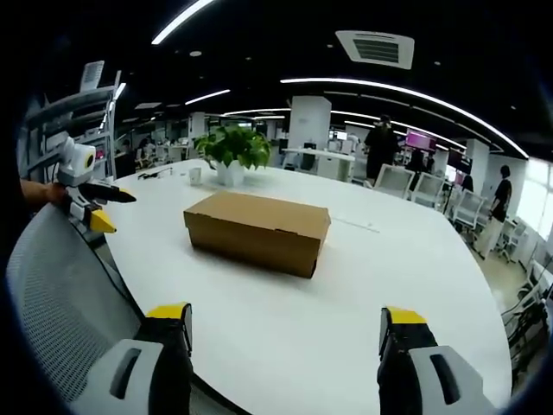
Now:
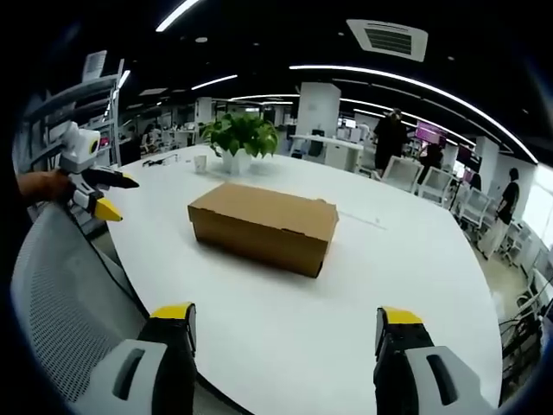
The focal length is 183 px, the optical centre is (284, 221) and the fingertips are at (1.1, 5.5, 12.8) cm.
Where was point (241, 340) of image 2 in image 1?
[237, 341]
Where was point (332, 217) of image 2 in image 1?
[324, 219]
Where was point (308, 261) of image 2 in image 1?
[301, 261]
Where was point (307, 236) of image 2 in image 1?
[300, 235]
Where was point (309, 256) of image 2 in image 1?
[303, 256]
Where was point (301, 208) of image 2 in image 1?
[293, 211]
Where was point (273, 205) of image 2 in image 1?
[266, 209]
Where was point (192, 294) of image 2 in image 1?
[187, 296]
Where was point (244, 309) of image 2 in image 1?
[240, 310]
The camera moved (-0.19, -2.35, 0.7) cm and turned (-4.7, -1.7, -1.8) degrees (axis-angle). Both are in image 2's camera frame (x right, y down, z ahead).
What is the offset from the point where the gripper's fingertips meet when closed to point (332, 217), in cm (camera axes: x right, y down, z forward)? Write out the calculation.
Match in image 1: (324, 219)
Lens distortion: small
Without the rotation = (324, 219) rotated by (4.7, 1.7, 1.8) degrees = (330, 205)
Disparity in y = 205 - 217 = -12 px
Pixels from centre = 205 - 221 = -16 px
Depth = (focal length × move down - pixels from centre × move ahead) / disparity = (183 × (-2.35) - (-16) × 0.7) / (-12) = (-430.05 - (-11.2)) / (-12) = -418.85 / (-12) = 34.9 cm
Right of the camera ≈ 9.3 cm
Down from the camera ≈ -0.8 cm
From the fingertips = (right, down, depth) - fingertips = (9.3, -0.8, 34.9) - (1.1, 5.5, 12.8) = (8.2, -6.3, 22.1) cm
Would closing now pinch that exact spot? no
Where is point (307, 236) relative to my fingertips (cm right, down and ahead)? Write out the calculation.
Match in image 1: (300, 235)
Lens distortion: small
Without the rotation = (300, 235) rotated by (4.7, 1.7, 1.8) degrees = (305, 221)
Disparity in y = 221 - 236 = -15 px
Pixels from centre = 221 - 221 = 0 px
Depth = (focal length × move down - pixels from centre × move ahead) / disparity = (183 × (-2.35) - 0 × 0.7) / (-15) = (-430.05 - 0) / (-15) = -430.05 / (-15) = 28.7 cm
Right of the camera = (x - centre x) × depth / focal length = (307 - 284) × 28.7 / 183 = 3.6 cm
Down from the camera = (y - centre y) × depth / focal length = (236 - 221) × 28.7 / 183 = 2.4 cm
From the fingertips = (right, down, depth) - fingertips = (3.6, 2.4, 28.7) - (1.1, 5.5, 12.8) = (2.5, -3.1, 15.9) cm
Would closing now pinch that exact spot? no
